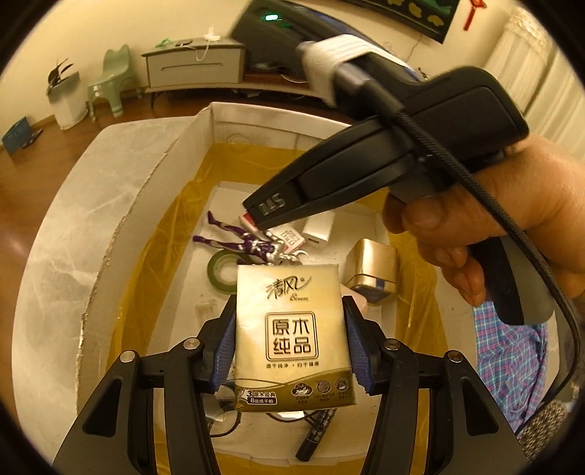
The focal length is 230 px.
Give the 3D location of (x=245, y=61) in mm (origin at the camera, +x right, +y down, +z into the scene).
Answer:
(-256, -1067, 1001)

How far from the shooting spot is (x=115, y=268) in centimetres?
10.3

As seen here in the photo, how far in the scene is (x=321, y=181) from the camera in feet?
0.213

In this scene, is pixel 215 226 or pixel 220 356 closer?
pixel 220 356

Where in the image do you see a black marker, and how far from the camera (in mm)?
[313, 435], 145 mm

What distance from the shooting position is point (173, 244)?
183 millimetres

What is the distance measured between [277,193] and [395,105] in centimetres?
4.7

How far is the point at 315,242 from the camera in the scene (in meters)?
0.249

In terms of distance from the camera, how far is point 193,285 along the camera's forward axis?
211 millimetres

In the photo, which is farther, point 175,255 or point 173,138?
point 173,138

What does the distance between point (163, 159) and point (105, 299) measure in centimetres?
10.2

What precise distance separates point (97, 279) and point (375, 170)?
13.5 cm

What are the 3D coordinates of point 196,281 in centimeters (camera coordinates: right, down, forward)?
(-9.4, 4.0, 21.4)

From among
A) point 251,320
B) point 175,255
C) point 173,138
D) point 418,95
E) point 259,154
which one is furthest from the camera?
point 173,138

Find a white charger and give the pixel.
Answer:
(317, 230)

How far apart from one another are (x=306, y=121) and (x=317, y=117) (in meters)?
0.011

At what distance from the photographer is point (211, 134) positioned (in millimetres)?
206

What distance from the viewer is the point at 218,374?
0.214 feet

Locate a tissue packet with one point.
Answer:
(293, 335)

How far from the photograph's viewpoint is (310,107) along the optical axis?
129.6 centimetres

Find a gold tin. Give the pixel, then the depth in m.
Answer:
[372, 270], 0.198 m
